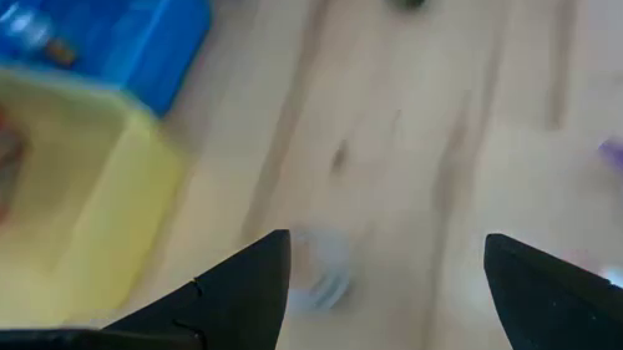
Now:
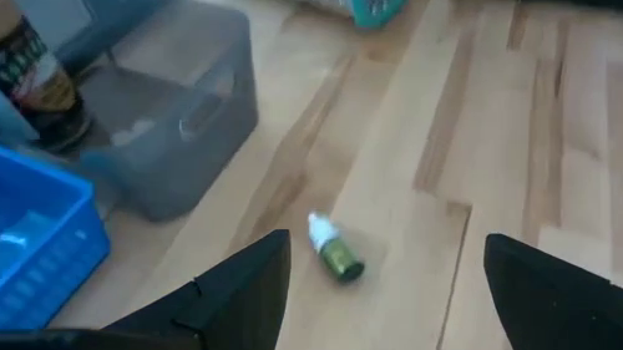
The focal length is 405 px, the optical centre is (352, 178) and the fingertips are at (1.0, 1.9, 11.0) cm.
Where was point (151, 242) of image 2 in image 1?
[239, 12]
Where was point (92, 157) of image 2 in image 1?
out of view
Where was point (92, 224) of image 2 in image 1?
out of view
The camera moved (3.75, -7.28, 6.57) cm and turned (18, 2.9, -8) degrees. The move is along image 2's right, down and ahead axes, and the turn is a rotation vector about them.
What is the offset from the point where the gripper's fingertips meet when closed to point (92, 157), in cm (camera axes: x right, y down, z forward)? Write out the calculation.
Same point in image 1: out of view, so can't triangulate
Depth ≈ 20.9 cm
Right of the camera ≈ -13.6 cm
Down from the camera ≈ -1.1 cm
From the fingertips = (right, down, depth) - fingertips = (-13.6, -1.1, 20.9) - (1.0, 1.9, 11.0) = (-14.6, -3.0, 9.9) cm
Is that point where the fingertips would close? no
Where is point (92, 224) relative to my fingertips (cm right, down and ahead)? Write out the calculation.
Same point in image 1: out of view, so can't triangulate
Depth ≈ 22.4 cm
Right of the camera = (x - centre x) * depth / focal length = (92 - 352) * 22.4 / 405 = -14.4 cm
Down from the camera = (y - centre y) * depth / focal length = (224 - 178) * 22.4 / 405 = 2.5 cm
From the fingertips = (right, down, depth) - fingertips = (-14.4, 2.5, 22.4) - (1.0, 1.9, 11.0) = (-15.4, 0.6, 11.4) cm
Is that point where the fingertips would close? no
